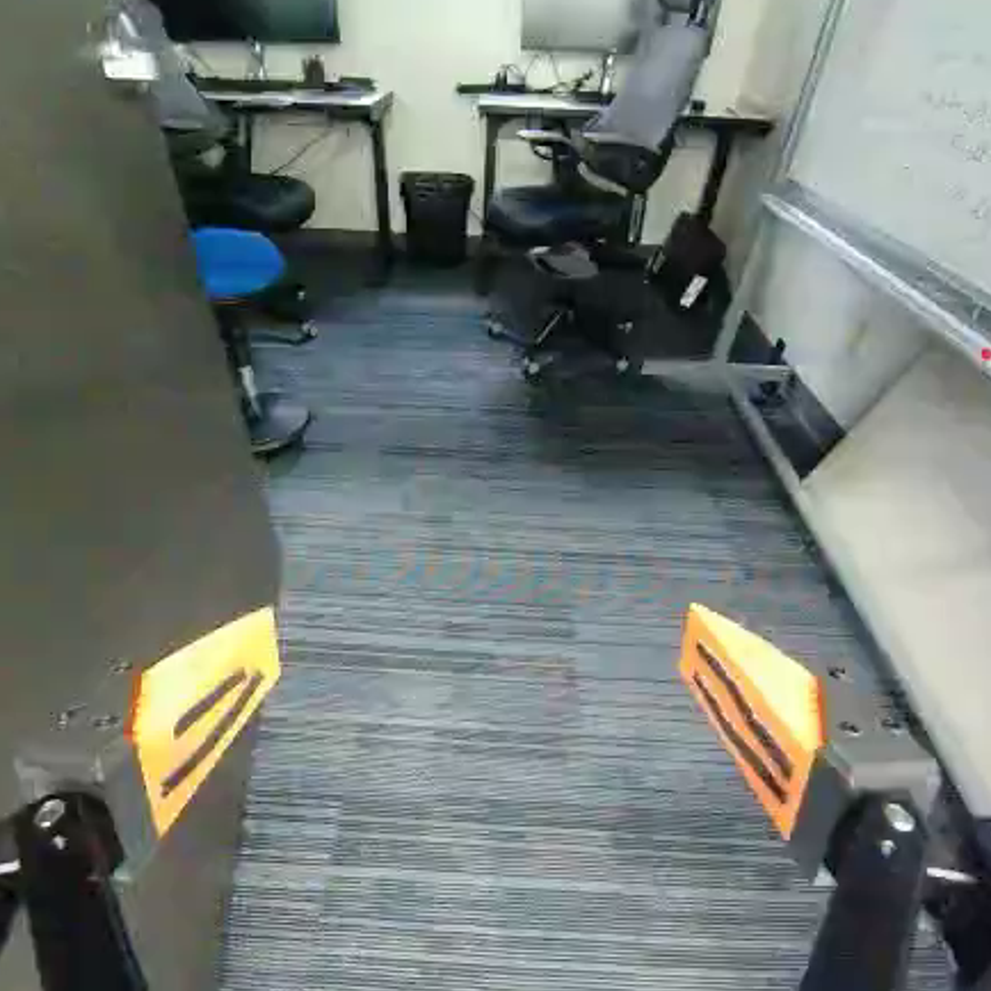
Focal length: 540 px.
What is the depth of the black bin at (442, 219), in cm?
279.0
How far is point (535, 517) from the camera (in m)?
1.496
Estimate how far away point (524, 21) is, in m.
2.340
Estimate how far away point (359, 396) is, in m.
1.936
